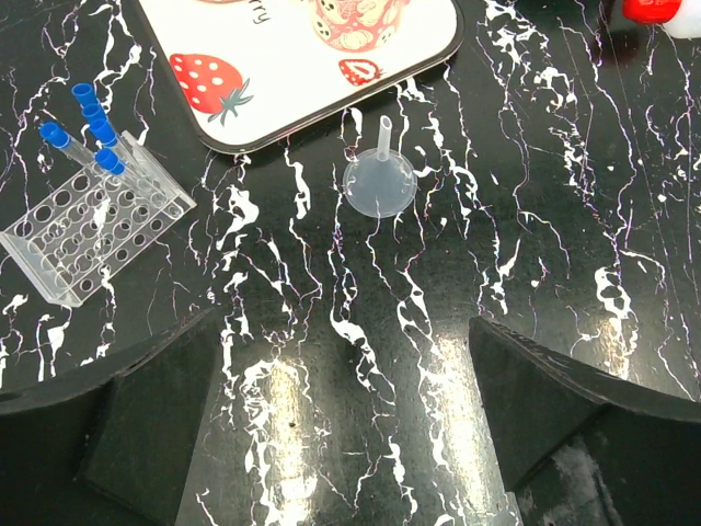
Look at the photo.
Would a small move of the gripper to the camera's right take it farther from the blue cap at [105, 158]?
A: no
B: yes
B
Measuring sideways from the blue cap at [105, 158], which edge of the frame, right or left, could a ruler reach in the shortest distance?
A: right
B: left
B
